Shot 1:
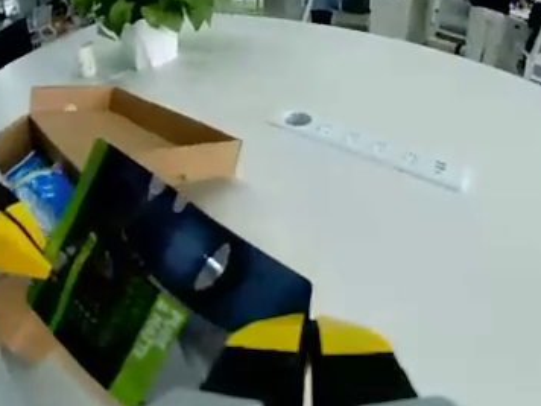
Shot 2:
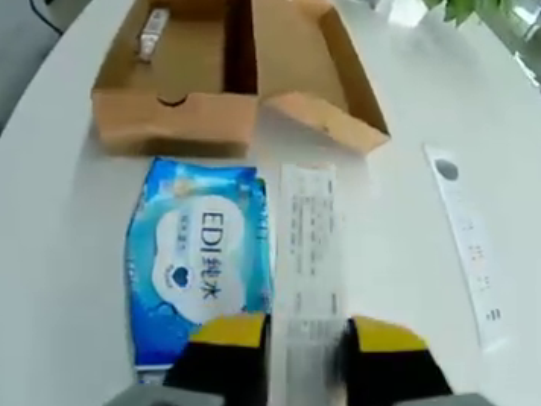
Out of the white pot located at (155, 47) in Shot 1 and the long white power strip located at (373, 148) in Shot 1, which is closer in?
The long white power strip.

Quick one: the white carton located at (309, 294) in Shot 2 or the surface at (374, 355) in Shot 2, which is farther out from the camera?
The white carton located at (309, 294) in Shot 2.

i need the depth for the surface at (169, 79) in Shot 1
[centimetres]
60.7 centimeters.

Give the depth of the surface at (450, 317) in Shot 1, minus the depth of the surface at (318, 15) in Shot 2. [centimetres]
-25.2 centimeters.

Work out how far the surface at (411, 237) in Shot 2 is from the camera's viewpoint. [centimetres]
33.3 centimeters.

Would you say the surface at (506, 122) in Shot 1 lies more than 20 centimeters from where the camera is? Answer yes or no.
Yes.

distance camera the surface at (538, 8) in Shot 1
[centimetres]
138.4 centimeters.

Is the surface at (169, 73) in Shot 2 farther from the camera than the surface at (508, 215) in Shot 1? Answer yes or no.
Yes.

